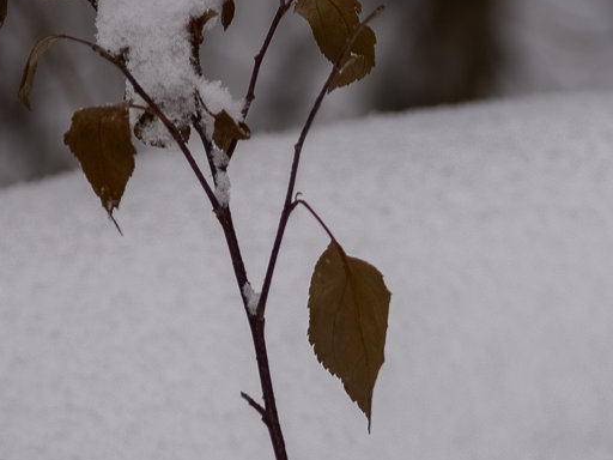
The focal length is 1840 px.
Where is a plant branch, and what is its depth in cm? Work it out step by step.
Pixel: (297, 158)
Endpoints: (260, 308), (377, 6)
Size in the image = √((377 − 260)² + (308 − 6)²) = 324 px
Physical size ≈ 8.9 cm
Distance from the camera = focal length × physical size ÷ size in the image = 1840 × 8.9 ÷ 324 = 50.5 cm
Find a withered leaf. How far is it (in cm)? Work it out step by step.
Pixel: (349, 321)
Endpoints: (338, 243), (366, 423)
Size in the image = √((366 − 338)² + (423 − 243)²) = 182 px
Physical size ≈ 4.9 cm
Distance from the camera = focal length × physical size ÷ size in the image = 1840 × 4.9 ÷ 182 = 49.5 cm
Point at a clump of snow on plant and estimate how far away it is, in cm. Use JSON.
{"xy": [167, 32], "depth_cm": 51.5}
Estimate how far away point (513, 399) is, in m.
0.574
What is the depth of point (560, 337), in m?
0.585
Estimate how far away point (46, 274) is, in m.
0.582
